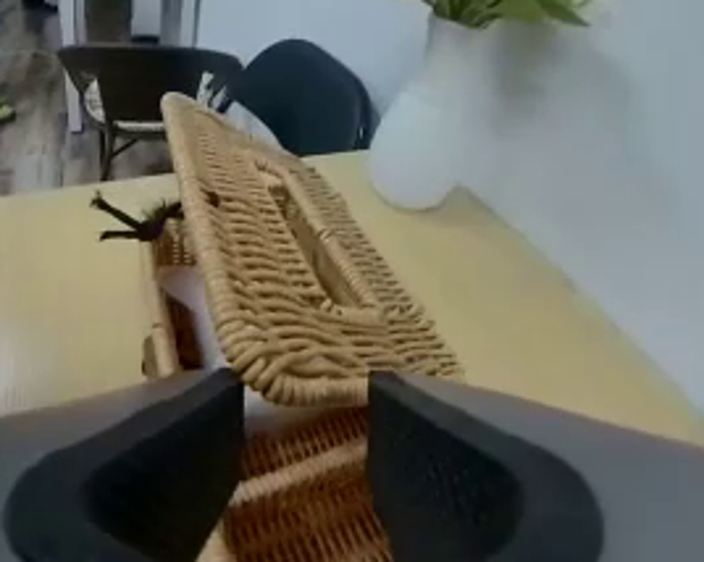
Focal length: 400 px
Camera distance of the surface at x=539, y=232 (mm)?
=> ~422 mm
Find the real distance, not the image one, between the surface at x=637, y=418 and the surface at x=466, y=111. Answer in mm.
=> ~318 mm
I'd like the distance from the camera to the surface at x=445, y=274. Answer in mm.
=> ~375 mm
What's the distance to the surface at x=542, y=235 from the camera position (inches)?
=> ~16.5 in
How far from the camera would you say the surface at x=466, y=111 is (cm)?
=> ~36.3 cm
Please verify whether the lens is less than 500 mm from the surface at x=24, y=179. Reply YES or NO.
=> NO
